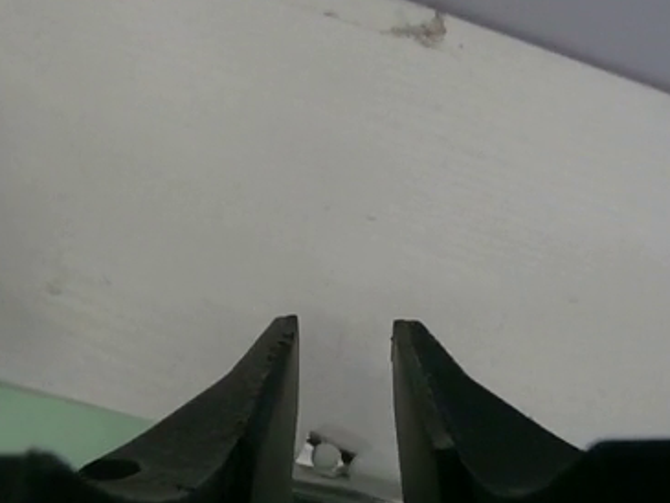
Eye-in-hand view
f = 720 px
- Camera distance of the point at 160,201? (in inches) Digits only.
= 8.0
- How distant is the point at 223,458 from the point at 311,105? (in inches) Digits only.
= 5.8
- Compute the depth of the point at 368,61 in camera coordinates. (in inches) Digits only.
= 8.4
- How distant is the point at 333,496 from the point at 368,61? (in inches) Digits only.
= 4.8
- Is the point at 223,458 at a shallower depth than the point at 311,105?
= Yes
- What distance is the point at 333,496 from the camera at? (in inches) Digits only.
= 7.3
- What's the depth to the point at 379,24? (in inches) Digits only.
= 8.5
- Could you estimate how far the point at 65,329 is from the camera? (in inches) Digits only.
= 7.7
